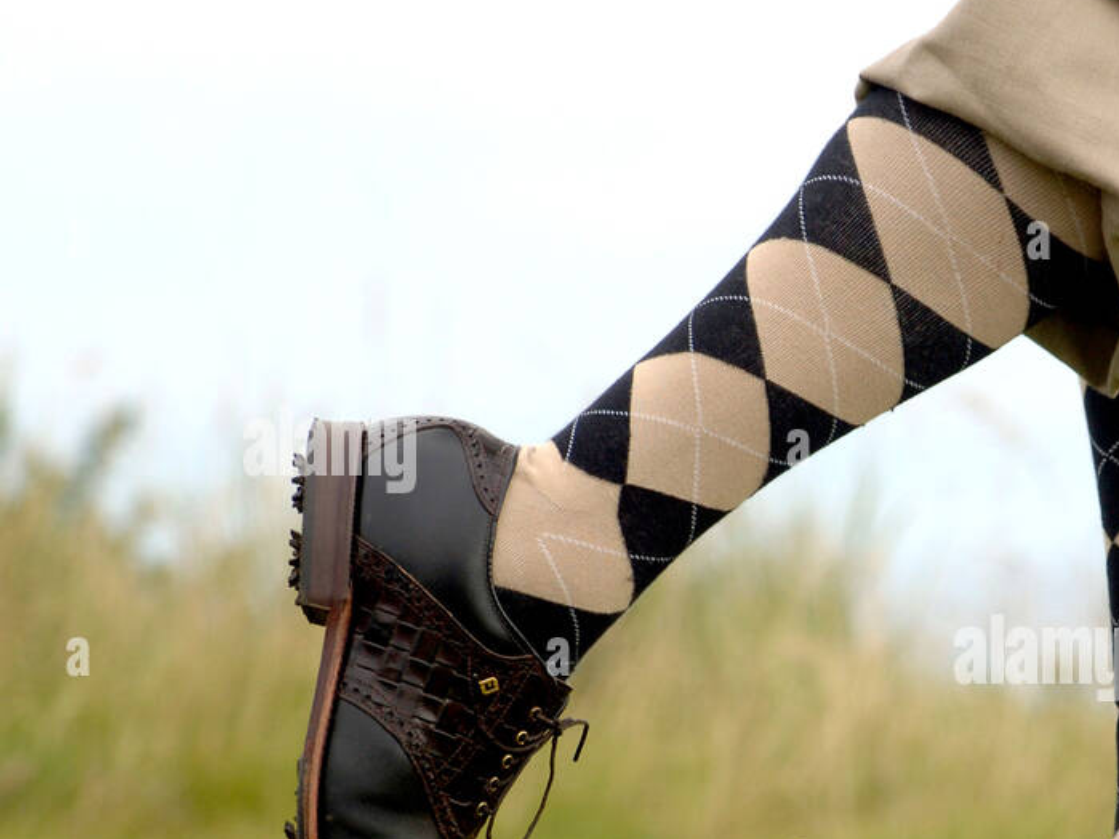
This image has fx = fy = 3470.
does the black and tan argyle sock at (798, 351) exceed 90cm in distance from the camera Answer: Yes.
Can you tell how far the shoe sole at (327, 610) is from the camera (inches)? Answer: 62.7in or so.
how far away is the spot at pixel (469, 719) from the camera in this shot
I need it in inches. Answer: Roughly 62.4in.
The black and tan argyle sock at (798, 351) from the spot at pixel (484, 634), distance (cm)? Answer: Around 19.4cm.
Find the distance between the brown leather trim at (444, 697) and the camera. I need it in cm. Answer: Estimated at 158.0cm.
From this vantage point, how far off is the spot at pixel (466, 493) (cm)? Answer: The depth is 158.3cm.
